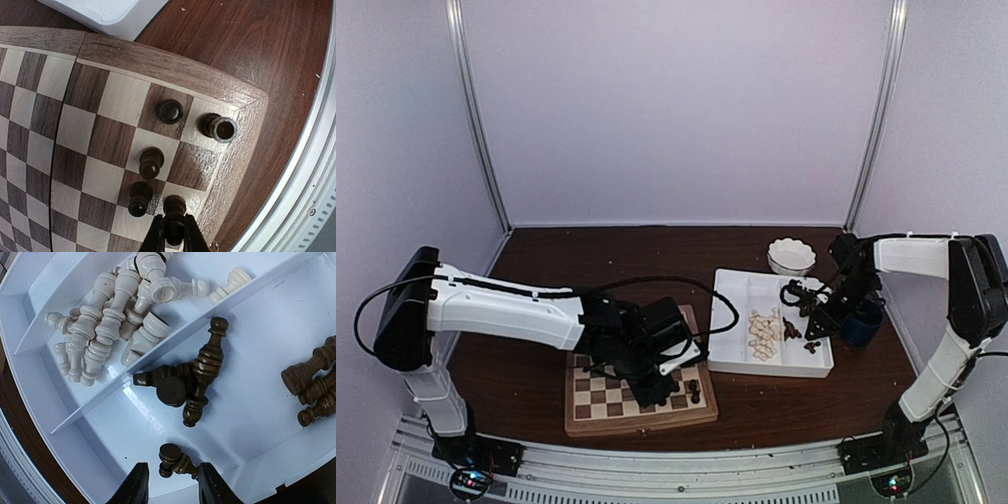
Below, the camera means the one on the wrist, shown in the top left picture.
[request] How much distance separates the camera from the spot at pixel [283, 171]? Measure in millimetres.
[reply] 148 mm
[request] How far back from the dark rook at [218, 127] is the spot at pixel [296, 196] along the optical axis? Measure in millimetres.
[reply] 63 mm
[request] How far is the spot at pixel [176, 182] from me, looking through this camera? Measure in millimetres.
[reply] 120 mm
[request] Report the depth value at the metal table rail at [310, 173]. Measure in millimetres.
[reply] 148 mm
[request] Find the distance between the spot at pixel [227, 167] and the camera. Measure in millimetres.
[reply] 120 mm
[request] Give the depth of the spot at pixel [53, 224] relative to the camera. Measure in millimetres.
[reply] 121 mm
[request] How far would I have to move to get from the dark rook at [218, 127] to the metal table rail at [310, 173] in a straight line? Measure in millimetres.
[reply] 148 mm
